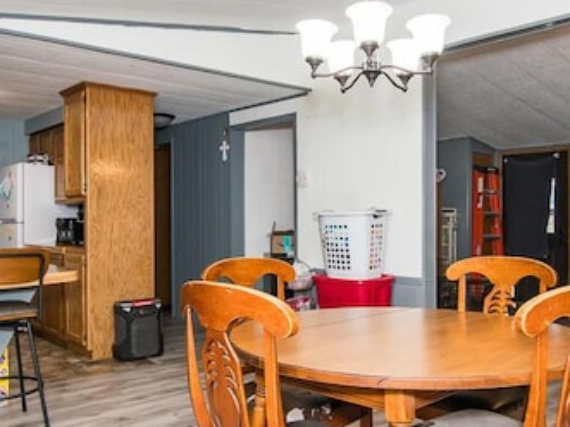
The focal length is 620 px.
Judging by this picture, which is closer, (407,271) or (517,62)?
(407,271)

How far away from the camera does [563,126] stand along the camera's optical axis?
278 inches

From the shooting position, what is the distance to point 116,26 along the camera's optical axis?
4.10 meters

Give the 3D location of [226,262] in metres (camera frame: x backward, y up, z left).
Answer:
(-2.85, -0.23, 0.27)

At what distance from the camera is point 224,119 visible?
20.5 feet

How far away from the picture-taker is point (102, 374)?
4.64 metres

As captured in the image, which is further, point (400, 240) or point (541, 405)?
point (400, 240)

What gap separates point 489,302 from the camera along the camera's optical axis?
2.89 meters

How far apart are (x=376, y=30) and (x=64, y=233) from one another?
4.03 metres

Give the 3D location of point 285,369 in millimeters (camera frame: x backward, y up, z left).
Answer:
(-1763, -444, 0)

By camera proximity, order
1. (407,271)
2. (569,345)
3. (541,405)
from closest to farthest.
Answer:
(541,405) < (569,345) < (407,271)

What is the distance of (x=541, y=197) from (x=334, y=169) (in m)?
4.31

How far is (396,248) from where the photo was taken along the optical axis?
4513mm

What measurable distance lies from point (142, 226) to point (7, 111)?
2.15 m

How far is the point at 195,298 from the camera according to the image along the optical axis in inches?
67.9

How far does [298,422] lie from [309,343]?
0.88ft

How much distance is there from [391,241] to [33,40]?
2734 mm

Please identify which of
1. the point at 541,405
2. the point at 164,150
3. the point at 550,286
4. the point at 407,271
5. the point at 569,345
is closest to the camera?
the point at 541,405

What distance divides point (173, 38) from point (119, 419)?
2.53 metres

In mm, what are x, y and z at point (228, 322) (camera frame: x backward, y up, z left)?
(-1615, -285, 147)

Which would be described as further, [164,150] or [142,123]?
[164,150]

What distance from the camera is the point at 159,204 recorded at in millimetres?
7518

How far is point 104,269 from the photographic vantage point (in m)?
5.13
